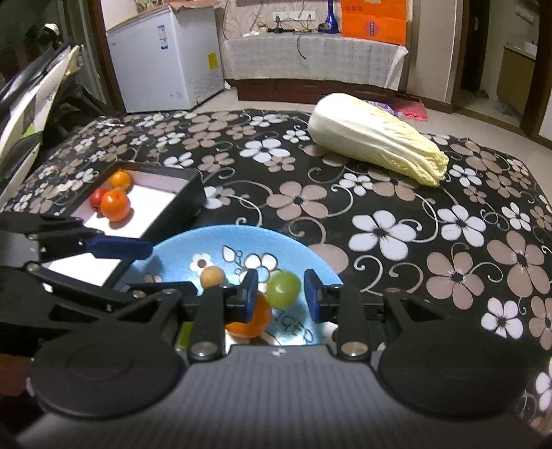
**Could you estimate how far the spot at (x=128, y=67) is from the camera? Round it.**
about 160 cm

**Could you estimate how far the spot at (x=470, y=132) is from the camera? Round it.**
about 142 cm

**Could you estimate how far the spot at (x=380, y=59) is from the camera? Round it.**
about 128 cm

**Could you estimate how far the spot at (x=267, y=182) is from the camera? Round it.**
about 33 cm

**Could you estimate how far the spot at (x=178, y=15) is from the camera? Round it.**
about 128 cm

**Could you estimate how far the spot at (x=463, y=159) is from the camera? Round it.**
about 35 cm

